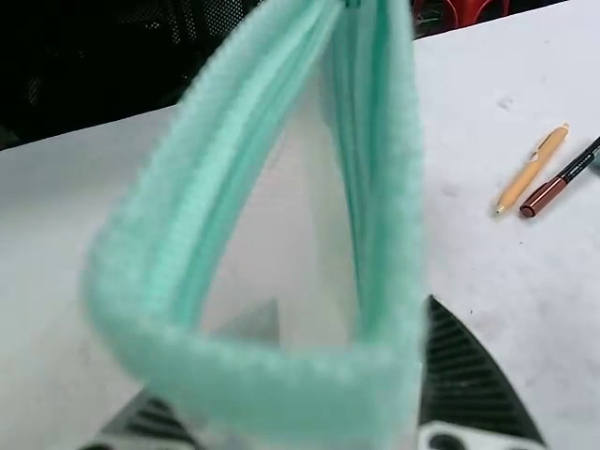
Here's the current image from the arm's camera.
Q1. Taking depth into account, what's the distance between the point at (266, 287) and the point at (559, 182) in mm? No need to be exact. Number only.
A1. 269

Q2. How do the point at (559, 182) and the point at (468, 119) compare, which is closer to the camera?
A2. point at (559, 182)

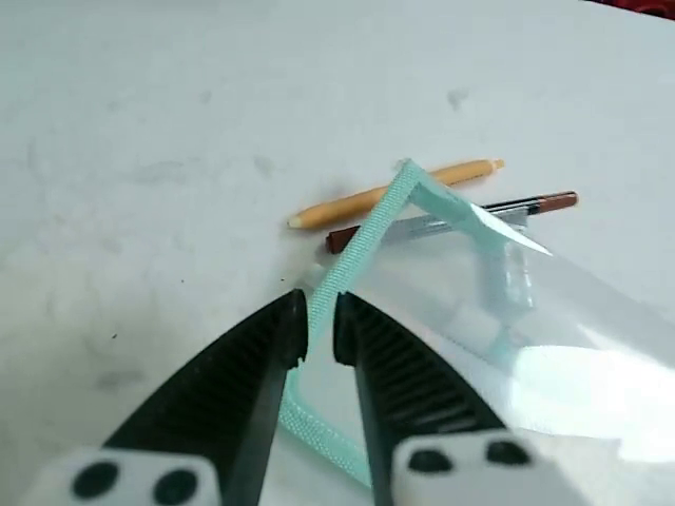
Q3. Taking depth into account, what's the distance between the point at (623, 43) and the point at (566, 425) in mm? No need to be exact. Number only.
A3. 292

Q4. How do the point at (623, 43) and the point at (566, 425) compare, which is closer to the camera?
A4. point at (566, 425)

